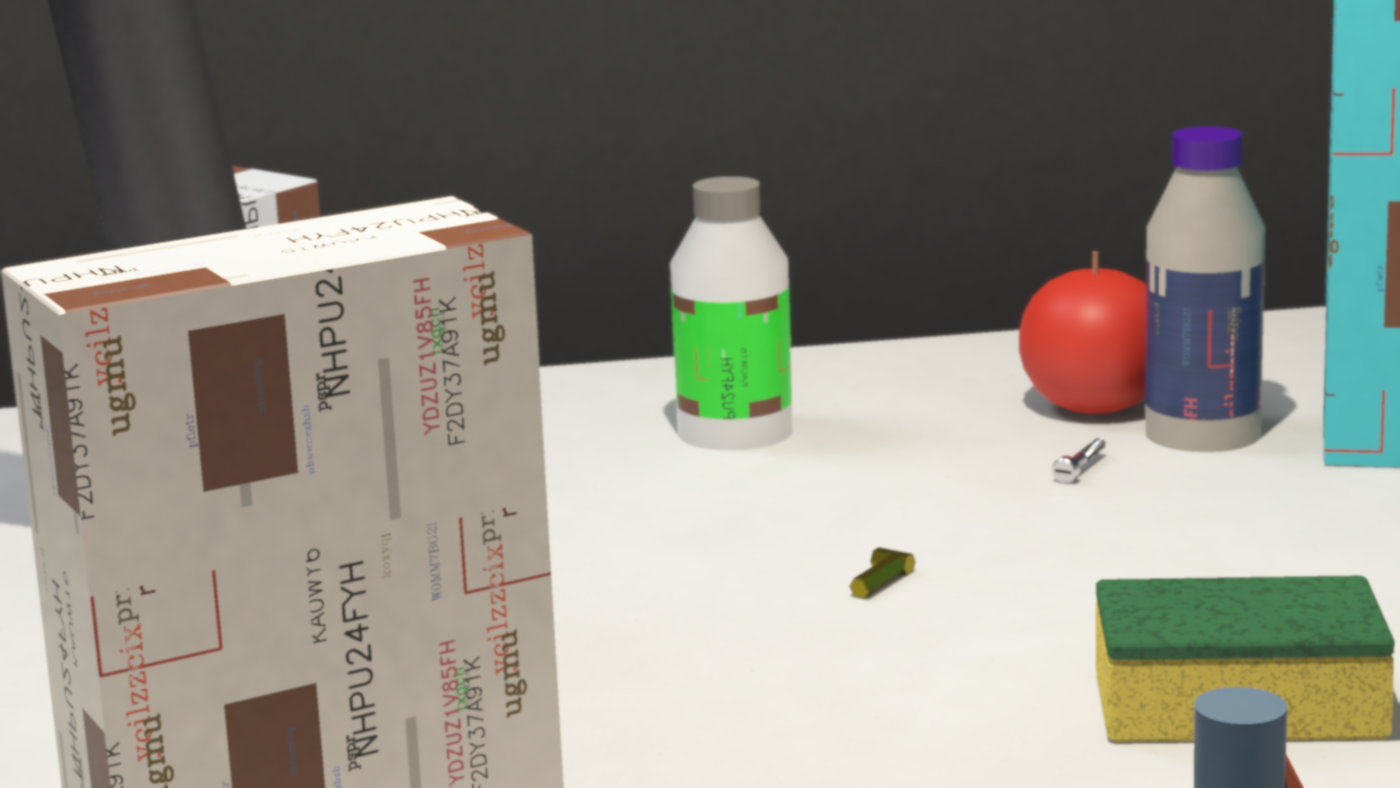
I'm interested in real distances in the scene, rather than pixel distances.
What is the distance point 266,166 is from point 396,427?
0.661 meters

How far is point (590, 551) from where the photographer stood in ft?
3.928

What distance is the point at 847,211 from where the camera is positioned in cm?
156.6

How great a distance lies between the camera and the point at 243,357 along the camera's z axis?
85.2 cm

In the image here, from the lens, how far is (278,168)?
4.976ft

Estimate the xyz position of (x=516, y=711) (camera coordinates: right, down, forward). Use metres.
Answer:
(-0.059, 0.102, 0.928)

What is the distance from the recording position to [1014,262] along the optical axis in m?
1.588

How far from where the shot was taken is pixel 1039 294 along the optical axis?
1.337 metres

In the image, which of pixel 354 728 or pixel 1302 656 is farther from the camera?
pixel 1302 656

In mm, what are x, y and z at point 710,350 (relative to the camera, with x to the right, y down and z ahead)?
(5, -20, 1302)

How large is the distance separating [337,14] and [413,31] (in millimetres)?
40

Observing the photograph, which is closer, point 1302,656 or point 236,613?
point 236,613

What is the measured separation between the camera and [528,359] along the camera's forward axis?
2.946ft

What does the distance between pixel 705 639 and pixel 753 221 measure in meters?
0.264

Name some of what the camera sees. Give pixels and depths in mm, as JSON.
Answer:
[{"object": "bolt", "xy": [1072, 464], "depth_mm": 1249}, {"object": "hex key", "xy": [882, 571], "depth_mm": 1142}]

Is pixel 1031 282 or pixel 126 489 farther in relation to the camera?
pixel 1031 282

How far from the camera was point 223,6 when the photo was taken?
148.8 cm

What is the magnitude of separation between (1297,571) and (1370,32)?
0.762 ft
